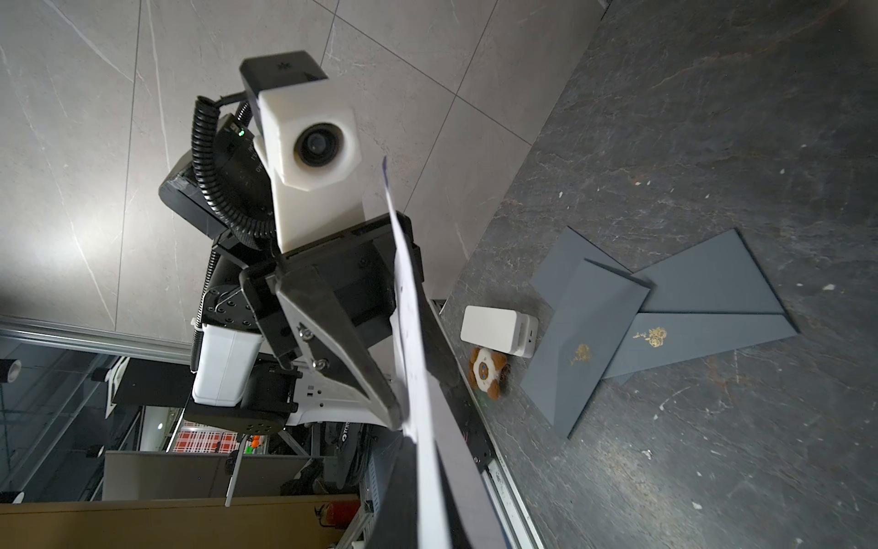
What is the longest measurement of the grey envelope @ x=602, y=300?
approximately 22.0 cm
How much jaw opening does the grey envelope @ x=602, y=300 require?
approximately 10.0 cm
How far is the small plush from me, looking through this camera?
approximately 55.5 cm
